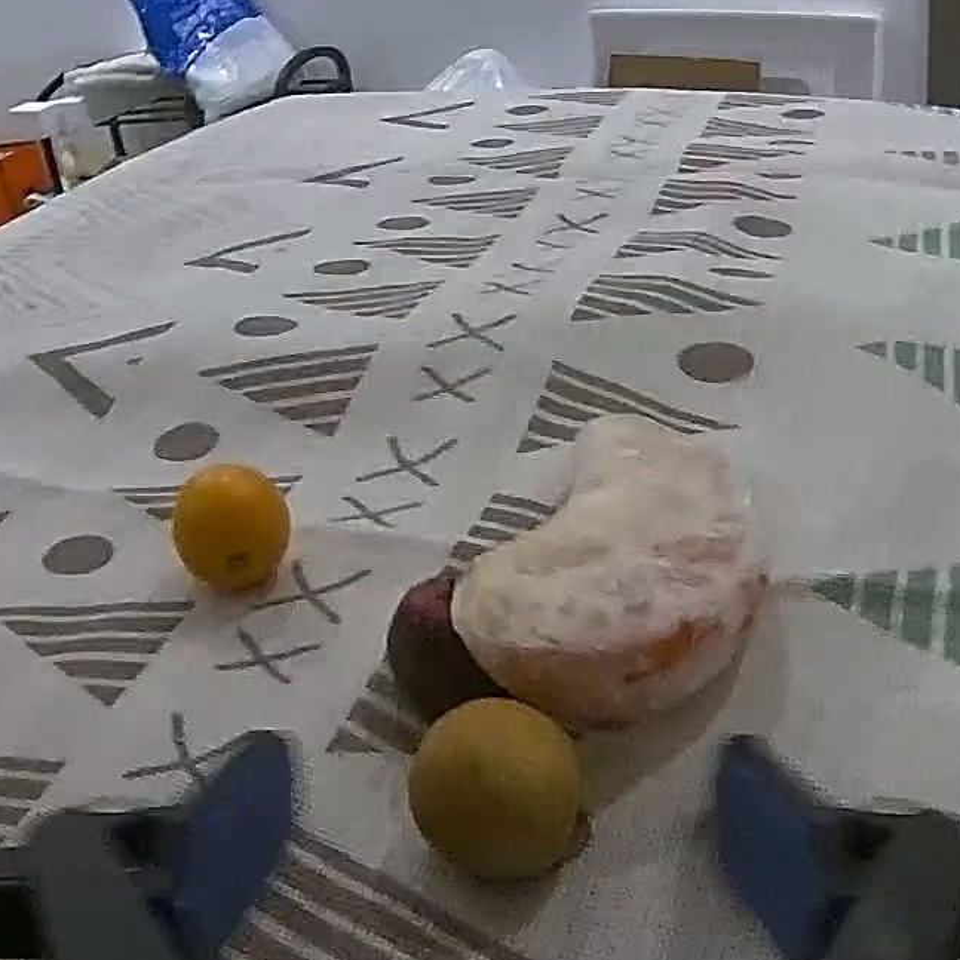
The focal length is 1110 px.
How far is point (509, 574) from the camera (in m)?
0.177
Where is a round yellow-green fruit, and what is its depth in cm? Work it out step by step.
Position in the image: (496, 784)
Endpoints: (485, 697), (508, 883)
Apparent size = √((508 − 485)² + (883 − 697)²) = 187 px
True size ≈ 2.7 cm
Distance from the camera = focal length × true size ÷ apparent size = 1110 × 2.7 ÷ 187 = 16.0 cm
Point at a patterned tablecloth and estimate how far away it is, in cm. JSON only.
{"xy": [767, 254], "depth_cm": 31.8}
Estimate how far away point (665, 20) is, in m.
1.574
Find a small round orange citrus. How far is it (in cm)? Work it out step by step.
Position in the image: (233, 524)
Endpoints: (229, 463), (229, 597)
Apparent size = 597 − 463 = 134 px
True size ≈ 2.7 cm
Distance from the camera = focal length × true size ÷ apparent size = 1110 × 2.7 ÷ 134 = 22.4 cm
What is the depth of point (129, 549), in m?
0.241
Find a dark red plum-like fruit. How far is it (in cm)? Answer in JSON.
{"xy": [429, 647], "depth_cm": 18.0}
